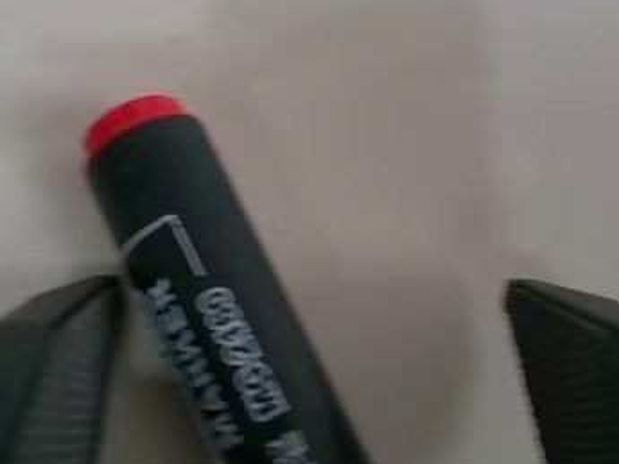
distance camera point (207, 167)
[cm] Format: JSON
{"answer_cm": 9.3}
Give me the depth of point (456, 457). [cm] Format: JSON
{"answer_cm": 9.9}
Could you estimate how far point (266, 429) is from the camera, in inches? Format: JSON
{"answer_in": 3.3}
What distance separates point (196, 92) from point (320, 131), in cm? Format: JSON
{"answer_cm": 2.0}
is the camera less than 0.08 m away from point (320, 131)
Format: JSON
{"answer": false}
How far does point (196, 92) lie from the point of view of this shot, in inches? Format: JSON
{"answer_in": 4.2}
